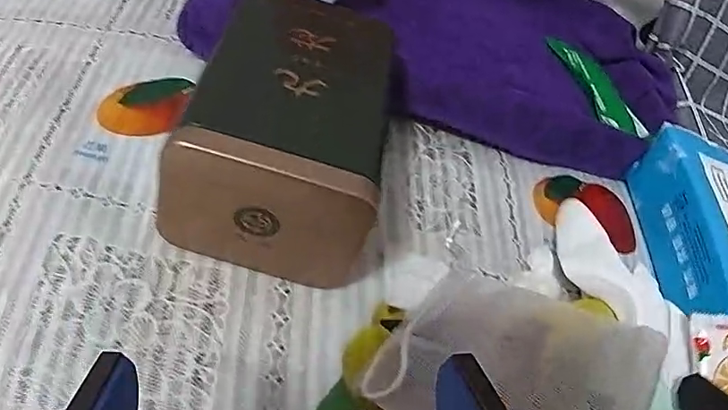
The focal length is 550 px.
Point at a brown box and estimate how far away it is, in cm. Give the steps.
Location: (278, 142)
Endpoints: (188, 104), (380, 163)
Size in the image = sqrt((380 - 188)**2 + (163 - 104)**2) = 201 px
Real size ~ 7.3 cm
Distance from the camera = focal length * real size / size in the image = 550 * 7.3 / 201 = 20.0 cm
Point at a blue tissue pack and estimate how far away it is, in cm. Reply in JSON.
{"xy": [710, 243], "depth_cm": 24.0}
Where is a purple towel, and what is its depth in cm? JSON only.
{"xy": [472, 1], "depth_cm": 41.8}
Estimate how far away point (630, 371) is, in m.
0.168
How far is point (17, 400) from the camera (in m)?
0.176
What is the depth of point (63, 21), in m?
0.303
